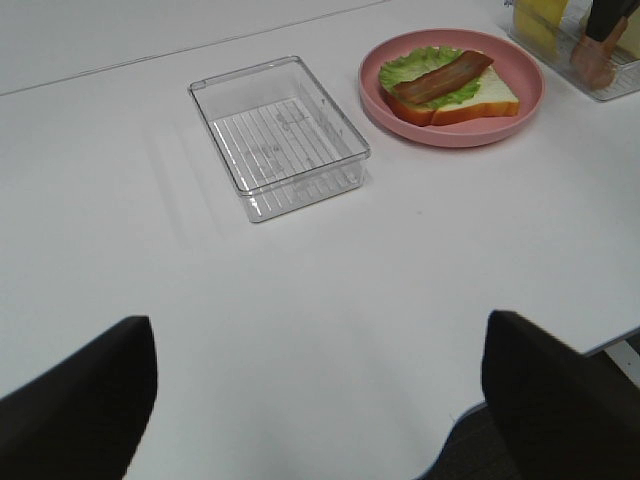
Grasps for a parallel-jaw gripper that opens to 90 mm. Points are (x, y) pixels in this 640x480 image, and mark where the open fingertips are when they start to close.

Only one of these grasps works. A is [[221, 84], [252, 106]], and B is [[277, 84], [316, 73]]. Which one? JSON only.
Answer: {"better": "A", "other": "finger_hits_object"}

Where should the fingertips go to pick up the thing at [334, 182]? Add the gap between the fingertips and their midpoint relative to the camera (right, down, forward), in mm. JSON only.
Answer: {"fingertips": [[296, 110], [336, 97]], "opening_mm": 50, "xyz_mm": [-2, -131, 563]}

